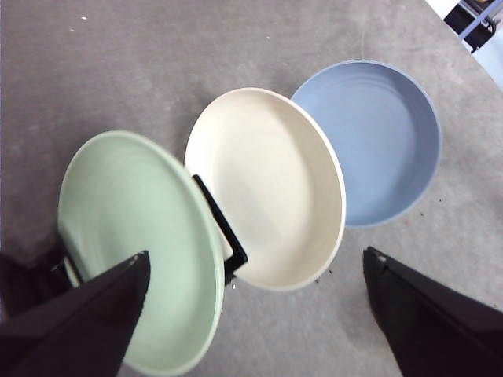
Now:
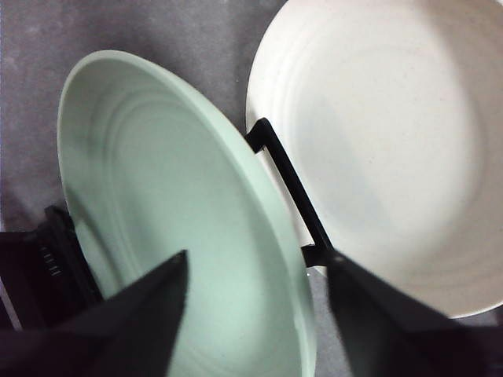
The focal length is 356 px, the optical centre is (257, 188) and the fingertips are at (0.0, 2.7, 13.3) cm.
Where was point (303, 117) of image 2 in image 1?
[221, 173]
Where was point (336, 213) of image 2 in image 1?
[248, 235]
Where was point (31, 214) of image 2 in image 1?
[27, 251]
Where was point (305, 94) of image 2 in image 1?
[221, 160]
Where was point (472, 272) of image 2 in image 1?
[323, 251]
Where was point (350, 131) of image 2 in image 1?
[248, 179]
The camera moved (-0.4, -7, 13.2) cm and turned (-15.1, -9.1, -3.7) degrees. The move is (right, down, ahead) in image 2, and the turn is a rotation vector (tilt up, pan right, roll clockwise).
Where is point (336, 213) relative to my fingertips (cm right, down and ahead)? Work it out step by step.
Match in image 1: (248, 235)
Lens distortion: small
Without the rotation = (248, 235) rotated by (15.1, 9.1, 3.7) degrees = (305, 142)
Disparity in y = 142 − 213 = -71 px
Pixels from centre = 142 − 188 = -46 px
Depth = (focal length × move down − pixels from centre × move ahead) ÷ disparity = (356 × (-7) − (-46) × 13.2) ÷ (-71) = (-2492 − (-607.2)) ÷ (-71) = -1884.8 ÷ (-71) = 26.5 cm
Right of the camera = (x − centre x) × depth ÷ focal length = (336 − 257) × 26.5 ÷ 356 = 5.9 cm
Down from the camera = (y − centre y) × depth ÷ focal length = (213 − 188) × 26.5 ÷ 356 = 1.9 cm
Offset = (right, down, depth) − fingertips = (5.9, 1.9, 26.5) − (0.0, 2.7, 13.3) = (5.9, -0.8, 13.2) cm
If I closed now, would that point be between the fingertips? no
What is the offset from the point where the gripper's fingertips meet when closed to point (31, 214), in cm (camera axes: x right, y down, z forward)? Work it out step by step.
Match in image 1: (27, 251)
Lens distortion: small
Without the rotation = (27, 251) rotated by (15.1, 9.1, 3.7) degrees = (101, 143)
Disparity in y = 143 − 214 = -71 px
Pixels from centre = 143 − 188 = -45 px
Depth = (focal length × move down − pixels from centre × move ahead) ÷ disparity = (356 × (-7) − (-45) × 13.2) ÷ (-71) = (-2492 − (-594)) ÷ (-71) = -1898 ÷ (-71) = 26.7 cm
Right of the camera ≈ -16.7 cm
Down from the camera ≈ 1.9 cm
Offset = (right, down, depth) − fingertips = (-16.7, 1.9, 26.7) − (0.0, 2.7, 13.3) = (-16.7, -0.8, 13.4) cm
If I closed now, would that point be between the fingertips? no
